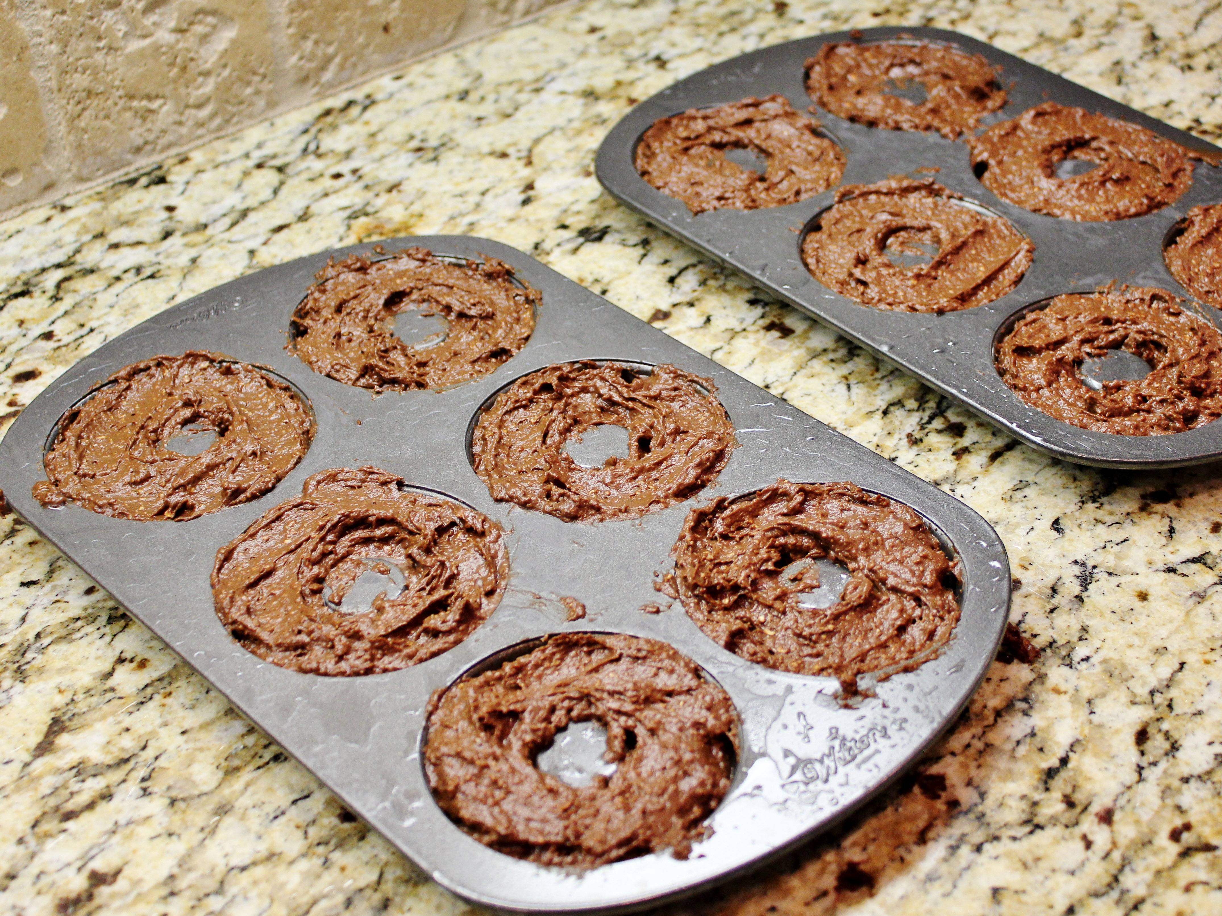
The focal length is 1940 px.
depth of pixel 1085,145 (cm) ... 74
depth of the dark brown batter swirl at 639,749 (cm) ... 52
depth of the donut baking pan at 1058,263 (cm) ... 67
